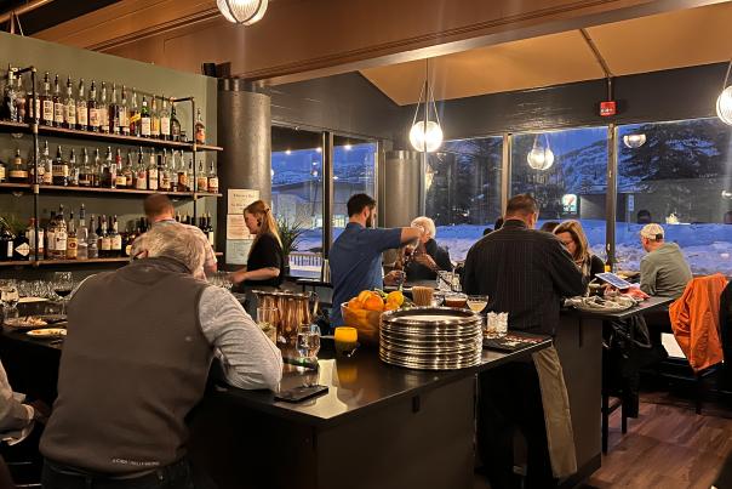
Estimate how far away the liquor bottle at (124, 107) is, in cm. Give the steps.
Edge pixels: (122, 86), (125, 135)
Actual size ≈ 34.9 cm
Size in the image = √((125 - 122)² + (135 - 86)²) = 49 px
Focal length ≈ 670 px
Distance from the camera = focal length · actual size / size in the image = 670 · 34.9 / 49 = 477.2 cm
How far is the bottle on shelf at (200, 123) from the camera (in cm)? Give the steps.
Edge pixels: (199, 107), (201, 144)
Actual size ≈ 30.2 cm
Size in the image = √((201 - 199)² + (144 - 107)²) = 37 px
Distance from the camera = focal length · actual size / size in the image = 670 · 30.2 / 37 = 546.9 cm
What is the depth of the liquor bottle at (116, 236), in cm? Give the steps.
Edge pixels: (115, 215), (116, 256)
Actual size ≈ 29.8 cm
Size in the image = √((116 - 115)² + (256 - 215)²) = 41 px
Distance from the camera = focal length · actual size / size in the image = 670 · 29.8 / 41 = 487.0 cm
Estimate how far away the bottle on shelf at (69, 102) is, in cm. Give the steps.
Edge pixels: (70, 77), (70, 128)
Actual size ≈ 34.4 cm
Size in the image = 128 - 77 = 51 px
Distance from the camera = focal length · actual size / size in the image = 670 · 34.4 / 51 = 451.9 cm
